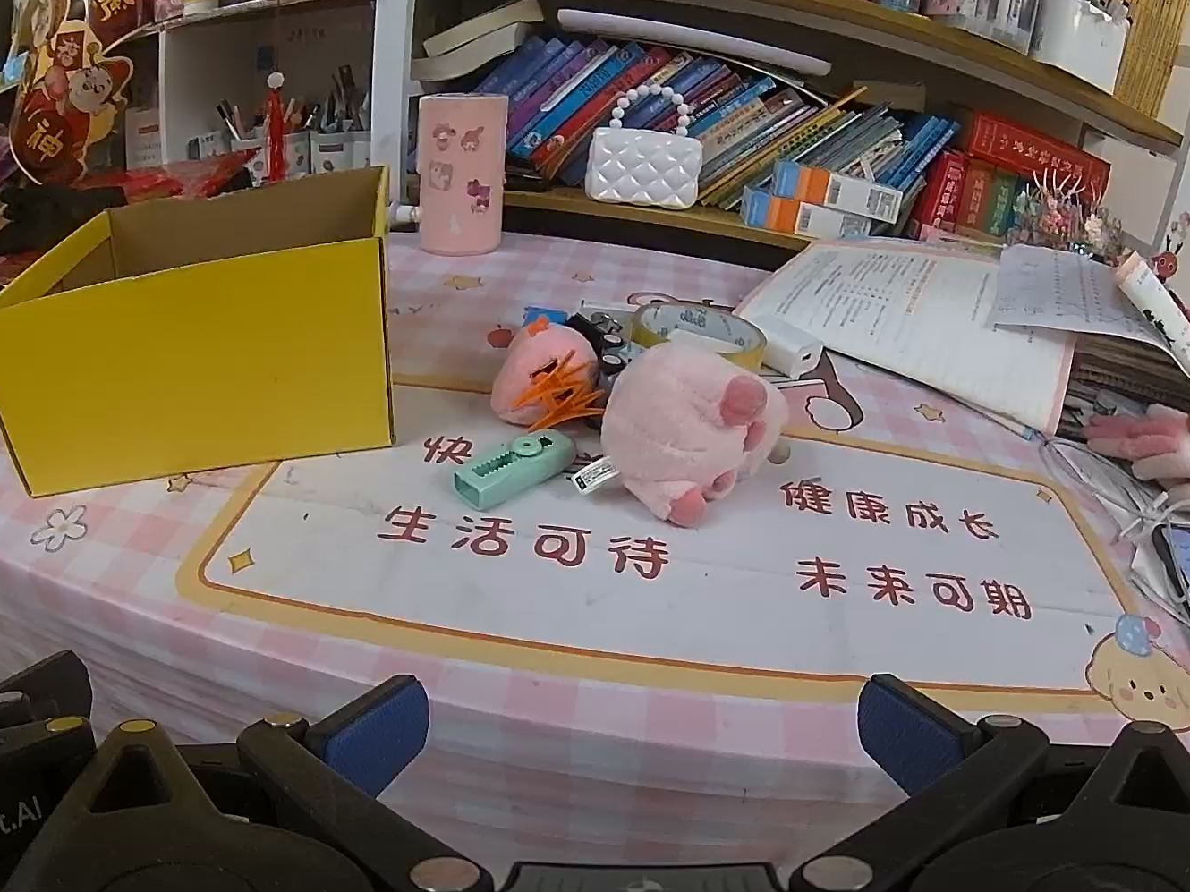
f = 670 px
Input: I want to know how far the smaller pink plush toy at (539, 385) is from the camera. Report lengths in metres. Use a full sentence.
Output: From the lens, the smaller pink plush toy at (539, 385) is about 0.359 m away.
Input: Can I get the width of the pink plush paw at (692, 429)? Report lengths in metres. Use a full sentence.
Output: For the pink plush paw at (692, 429), the width is 0.083 m.
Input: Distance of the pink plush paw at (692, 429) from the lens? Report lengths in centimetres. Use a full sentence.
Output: Seen from the camera, the pink plush paw at (692, 429) lies at a depth of 30.5 cm.
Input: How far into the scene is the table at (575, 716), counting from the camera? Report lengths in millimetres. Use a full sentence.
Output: The range from the camera to the table at (575, 716) is 242 mm.
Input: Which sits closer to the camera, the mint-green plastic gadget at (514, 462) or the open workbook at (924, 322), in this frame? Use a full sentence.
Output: Comparing how far the mint-green plastic gadget at (514, 462) and the open workbook at (924, 322) are from the camera, the nearer is the mint-green plastic gadget.
